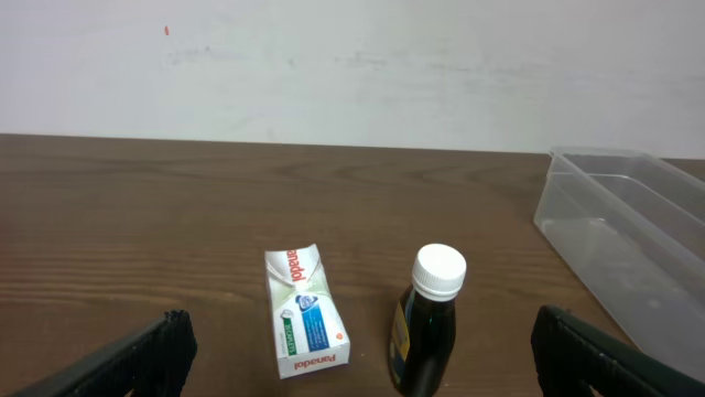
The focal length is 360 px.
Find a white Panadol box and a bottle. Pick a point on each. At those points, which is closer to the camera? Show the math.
White Panadol box: pixel (312, 342), depth: about 24.8 cm
Bottle: pixel (422, 340), depth: about 22.0 cm
Depths: 22.0 < 24.8
Closer to the camera: bottle
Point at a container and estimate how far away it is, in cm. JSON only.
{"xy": [620, 216], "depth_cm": 31.2}
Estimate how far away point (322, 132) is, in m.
0.604
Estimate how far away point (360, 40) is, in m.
0.530
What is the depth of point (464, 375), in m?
0.269
